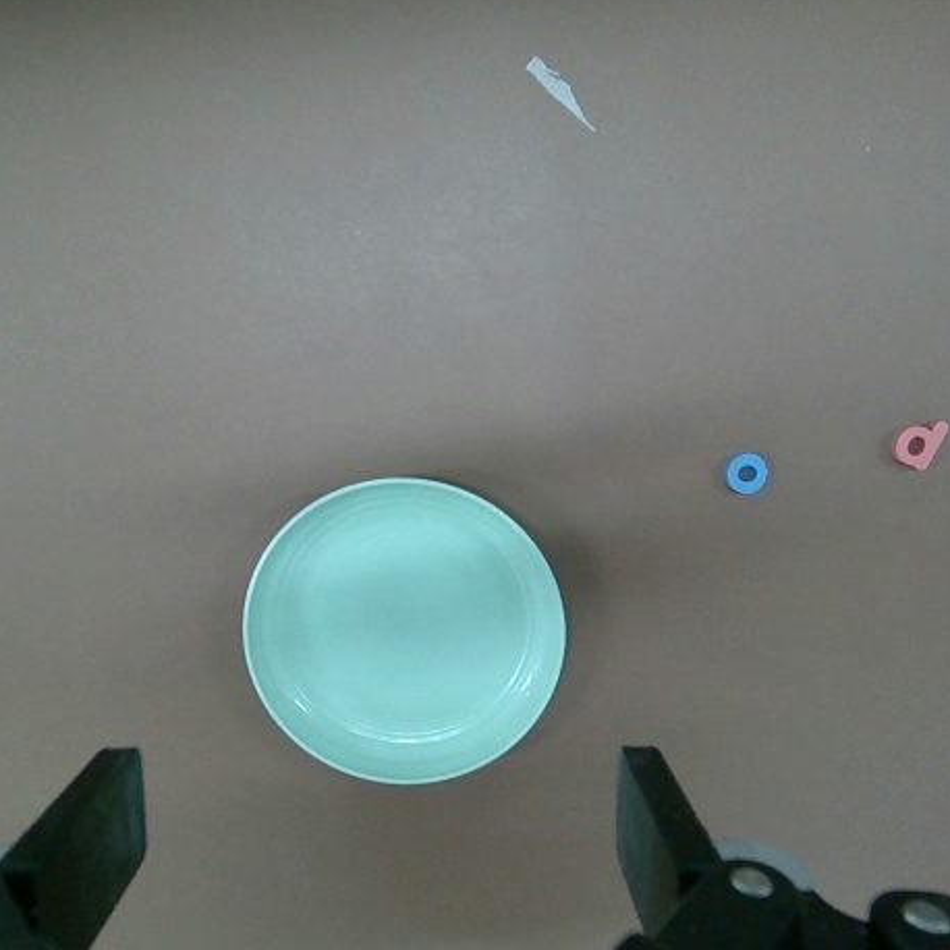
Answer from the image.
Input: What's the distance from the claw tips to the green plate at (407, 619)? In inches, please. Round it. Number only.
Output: 14
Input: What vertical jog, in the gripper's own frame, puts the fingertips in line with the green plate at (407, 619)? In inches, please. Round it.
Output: 3 down
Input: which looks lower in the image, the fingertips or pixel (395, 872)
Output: pixel (395, 872)
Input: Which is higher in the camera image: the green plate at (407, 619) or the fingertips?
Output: the green plate at (407, 619)
